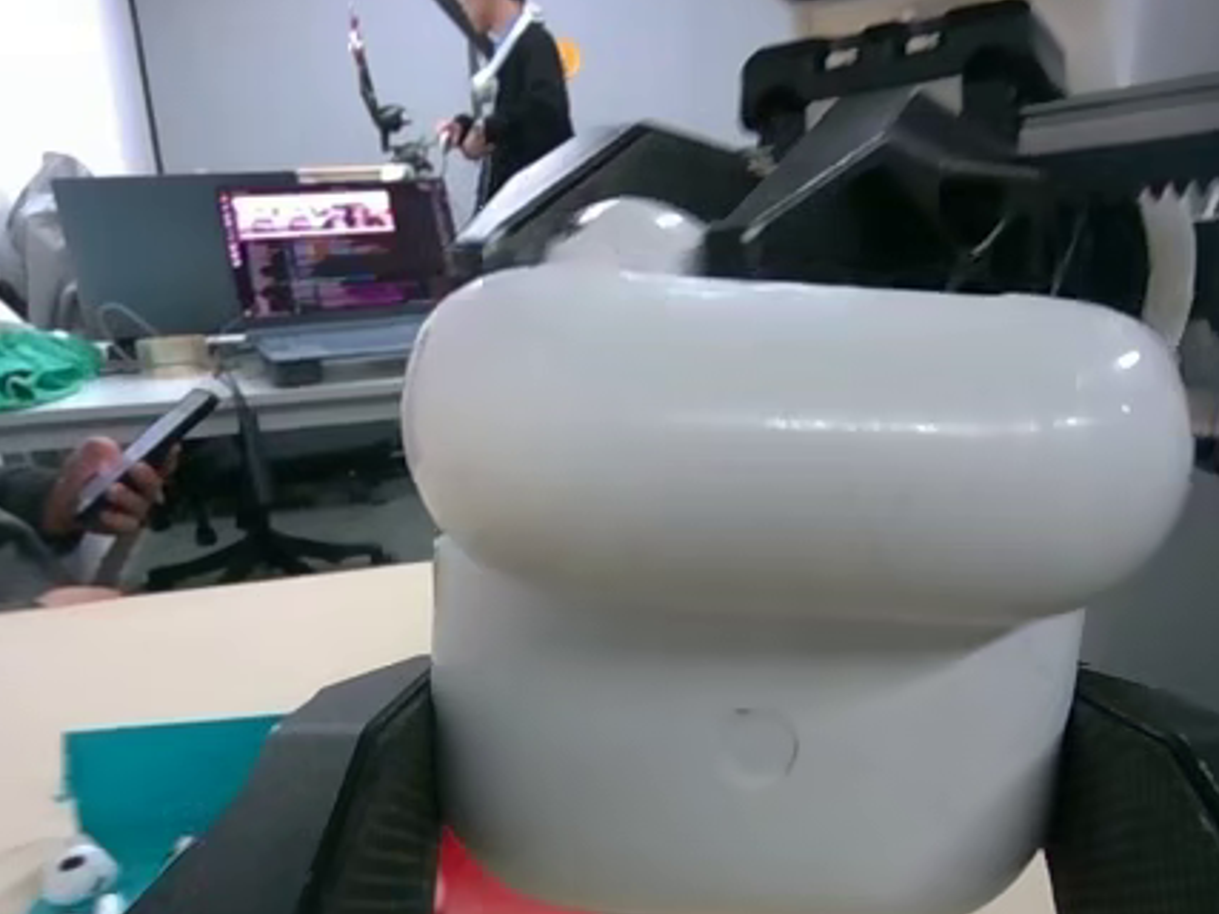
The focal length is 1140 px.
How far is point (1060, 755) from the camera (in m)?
0.092
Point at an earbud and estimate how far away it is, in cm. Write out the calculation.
Pixel: (78, 875)
Endpoints: (53, 903), (103, 852)
Size in the image = sqrt((103 - 53)**2 + (903 - 852)**2) = 71 px
Physical size ~ 2.1 cm
Depth = focal length * physical size / size in the image = 1140 * 2.1 / 71 = 33.7 cm
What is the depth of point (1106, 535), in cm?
7.1
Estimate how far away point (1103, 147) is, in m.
0.133
